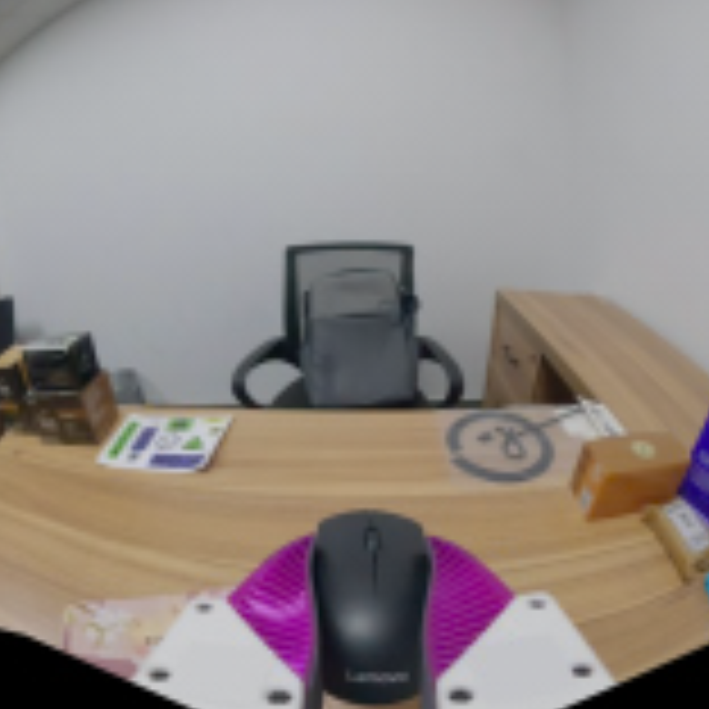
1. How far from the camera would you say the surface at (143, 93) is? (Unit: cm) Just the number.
130.9
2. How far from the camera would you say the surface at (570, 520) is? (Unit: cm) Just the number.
38.9
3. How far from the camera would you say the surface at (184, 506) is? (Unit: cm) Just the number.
43.3
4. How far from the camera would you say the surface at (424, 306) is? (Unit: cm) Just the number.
171.6
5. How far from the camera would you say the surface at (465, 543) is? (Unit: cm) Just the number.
37.9
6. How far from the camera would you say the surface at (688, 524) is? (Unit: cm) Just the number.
30.6
